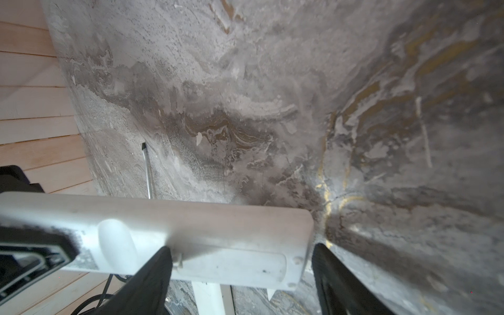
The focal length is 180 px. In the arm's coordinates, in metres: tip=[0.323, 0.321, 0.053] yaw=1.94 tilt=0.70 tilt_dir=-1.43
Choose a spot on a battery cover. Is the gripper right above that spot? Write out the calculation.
Battery cover: at (231, 266)
Spot straight below the gripper: (238, 255)
Error right in the picture ~ -0.001 m
Error up in the picture ~ -0.005 m
Picture right, in the arm's axes = (cos(yaw), sin(yaw)) = (cos(1.94), sin(1.94)) = (-0.361, 0.933)
Picture up, in the arm's axes = (-sin(yaw), cos(yaw)) = (-0.933, -0.361)
Move = error right * picture right + error up * picture up = -0.001 * (-0.361, 0.933) + (-0.005) * (-0.933, -0.361) = (0.005, 0.001) m
Goal = tip + move = (0.323, 0.321) + (0.005, 0.001) = (0.328, 0.322) m
Distance to move = sqrt(0.005**2 + 0.001**2) = 0.005 m
Lined up (within 0.02 m)? 0.005 < 0.02, so yes
